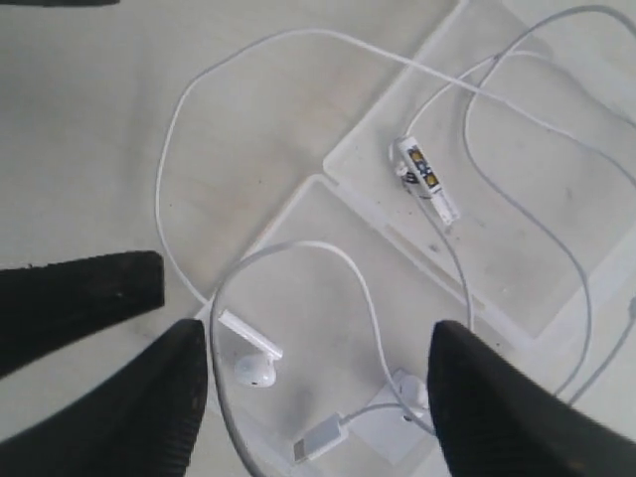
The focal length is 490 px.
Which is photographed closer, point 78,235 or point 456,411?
point 456,411

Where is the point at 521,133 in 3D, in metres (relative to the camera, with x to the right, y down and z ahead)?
(0.077, -0.032, 0.185)

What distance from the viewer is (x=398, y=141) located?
7.17 inches

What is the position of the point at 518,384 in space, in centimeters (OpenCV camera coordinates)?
(3.6, 2.9, 8.7)

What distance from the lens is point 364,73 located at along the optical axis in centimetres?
18.4

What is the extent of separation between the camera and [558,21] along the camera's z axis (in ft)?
0.598

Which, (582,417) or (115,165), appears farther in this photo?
(115,165)

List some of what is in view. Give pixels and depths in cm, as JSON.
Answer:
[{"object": "plug", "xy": [320, 434], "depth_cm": 18.4}]

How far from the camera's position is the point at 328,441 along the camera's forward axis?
0.180 m

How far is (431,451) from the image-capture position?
19.2 cm

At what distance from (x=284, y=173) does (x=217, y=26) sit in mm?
60

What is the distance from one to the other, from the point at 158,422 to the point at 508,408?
0.060 meters

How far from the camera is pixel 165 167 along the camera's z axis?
187 mm

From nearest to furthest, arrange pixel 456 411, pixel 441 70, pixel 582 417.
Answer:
1. pixel 582 417
2. pixel 456 411
3. pixel 441 70

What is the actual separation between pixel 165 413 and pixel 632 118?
188 millimetres

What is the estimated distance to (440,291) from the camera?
0.188 m

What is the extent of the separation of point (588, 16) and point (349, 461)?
0.191 metres

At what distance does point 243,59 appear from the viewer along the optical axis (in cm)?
18.4
